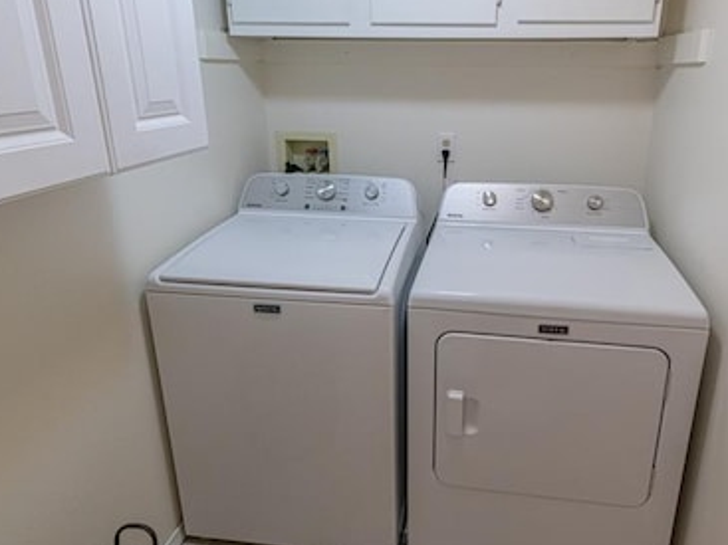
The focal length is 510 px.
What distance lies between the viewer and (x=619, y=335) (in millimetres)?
1286

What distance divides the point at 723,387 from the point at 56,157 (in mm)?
1544

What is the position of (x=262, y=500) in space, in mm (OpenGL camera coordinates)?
(-310, -732, -1822)

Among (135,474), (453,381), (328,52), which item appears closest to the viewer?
(453,381)

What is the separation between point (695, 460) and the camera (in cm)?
142

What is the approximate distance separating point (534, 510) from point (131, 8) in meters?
1.66

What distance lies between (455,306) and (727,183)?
80cm

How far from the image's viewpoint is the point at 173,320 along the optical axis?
161cm

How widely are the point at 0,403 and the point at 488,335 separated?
112 cm

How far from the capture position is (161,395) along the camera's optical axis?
5.85 feet

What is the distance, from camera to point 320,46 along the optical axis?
2056mm

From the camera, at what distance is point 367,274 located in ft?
4.92

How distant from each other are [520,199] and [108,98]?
1399 mm

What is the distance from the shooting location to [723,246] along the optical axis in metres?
1.26

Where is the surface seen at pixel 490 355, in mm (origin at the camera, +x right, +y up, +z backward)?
(358, -223, -1400)

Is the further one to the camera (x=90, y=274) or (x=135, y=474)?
(x=135, y=474)

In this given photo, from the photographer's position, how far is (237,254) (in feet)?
5.51

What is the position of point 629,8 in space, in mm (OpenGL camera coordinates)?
(859, 852, -1471)

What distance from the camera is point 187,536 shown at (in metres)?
2.00

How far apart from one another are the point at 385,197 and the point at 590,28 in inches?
36.7

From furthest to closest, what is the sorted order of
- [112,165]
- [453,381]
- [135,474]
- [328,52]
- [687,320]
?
[328,52]
[135,474]
[453,381]
[687,320]
[112,165]

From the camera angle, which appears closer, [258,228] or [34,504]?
[34,504]

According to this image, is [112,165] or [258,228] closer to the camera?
[112,165]
